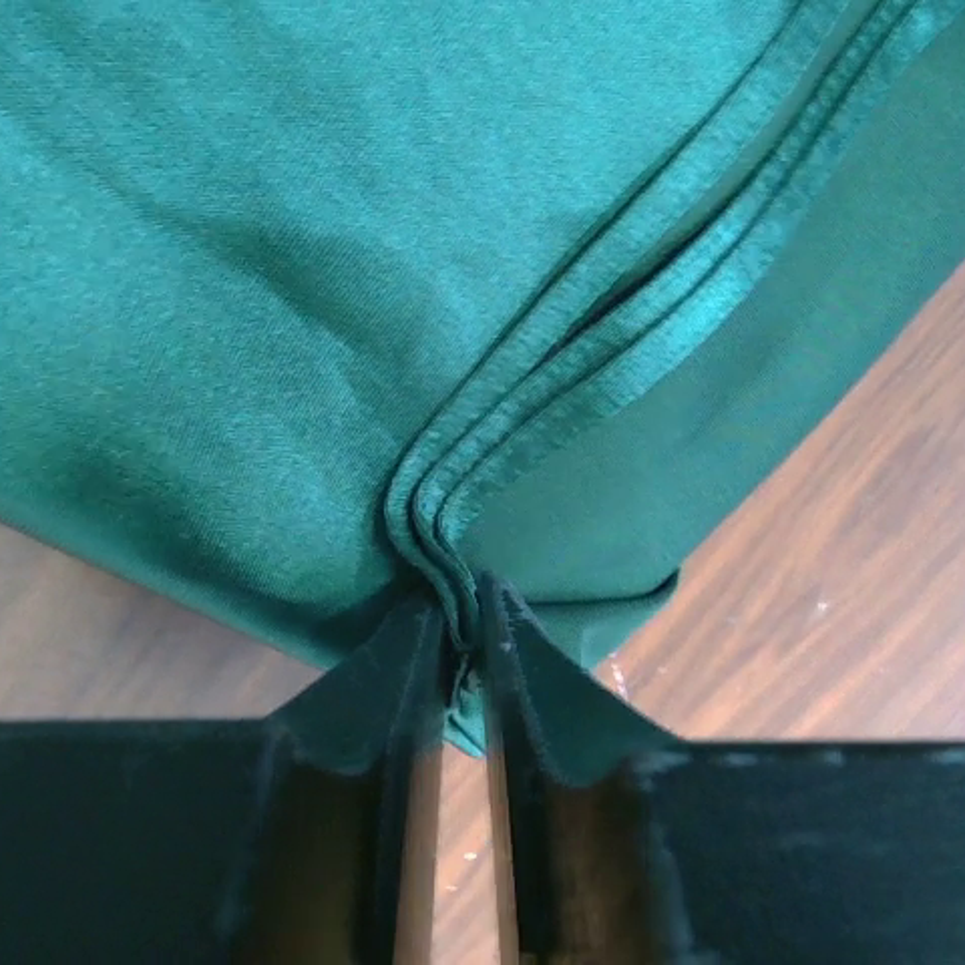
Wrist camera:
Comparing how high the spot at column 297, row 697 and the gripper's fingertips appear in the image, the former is lower.
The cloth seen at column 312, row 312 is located 6 centimetres from the end effector's fingertips.
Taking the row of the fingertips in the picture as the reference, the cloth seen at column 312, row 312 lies above it.
